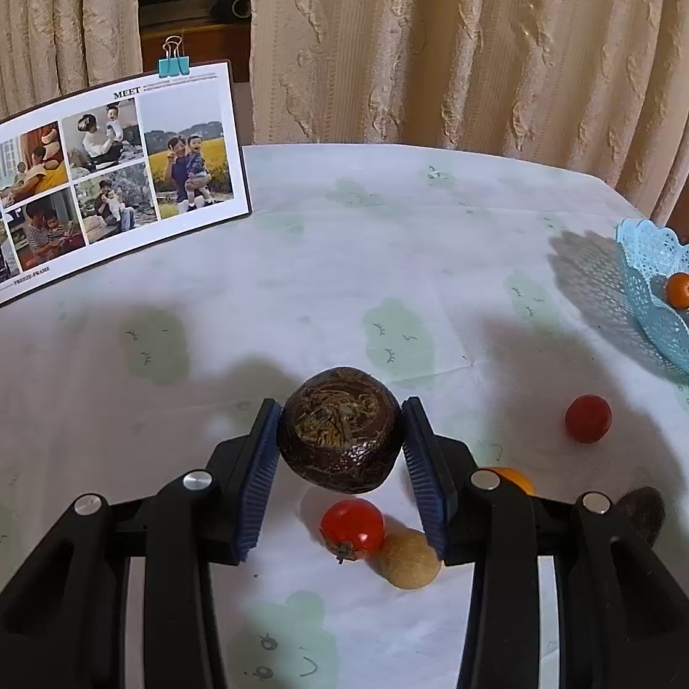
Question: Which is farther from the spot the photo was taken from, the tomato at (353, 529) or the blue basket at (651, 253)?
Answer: The blue basket

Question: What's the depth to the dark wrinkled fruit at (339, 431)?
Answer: Around 4in

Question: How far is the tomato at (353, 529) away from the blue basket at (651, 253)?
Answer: Around 16in

